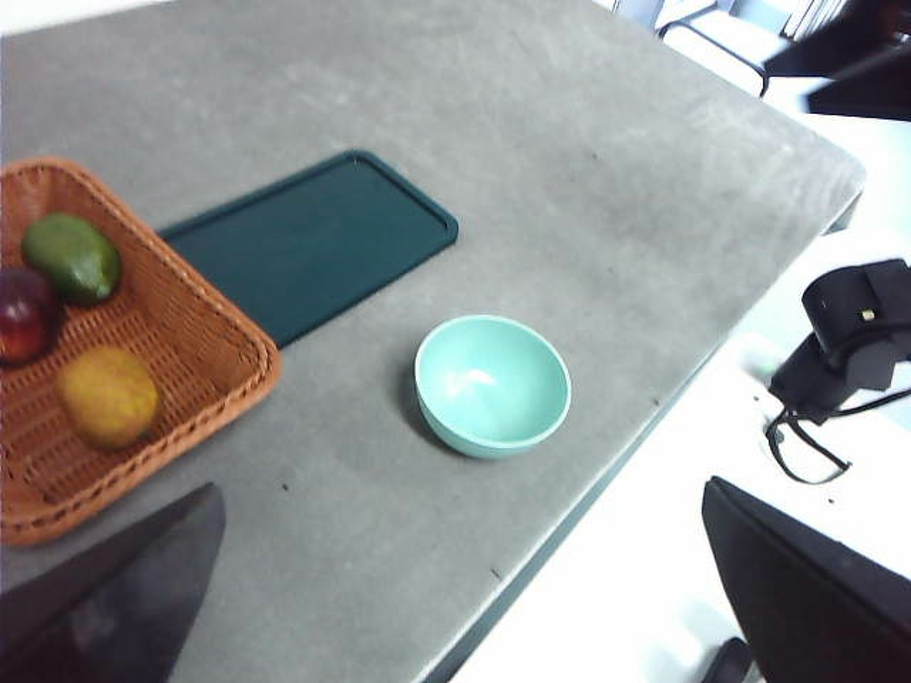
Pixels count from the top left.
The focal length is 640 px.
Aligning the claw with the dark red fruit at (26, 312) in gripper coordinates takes 295 millimetres to the left and 62 millimetres down.
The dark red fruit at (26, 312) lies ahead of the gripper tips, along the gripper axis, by 309 millimetres.
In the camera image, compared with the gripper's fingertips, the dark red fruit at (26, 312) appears higher.
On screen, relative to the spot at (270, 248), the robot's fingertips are lower.
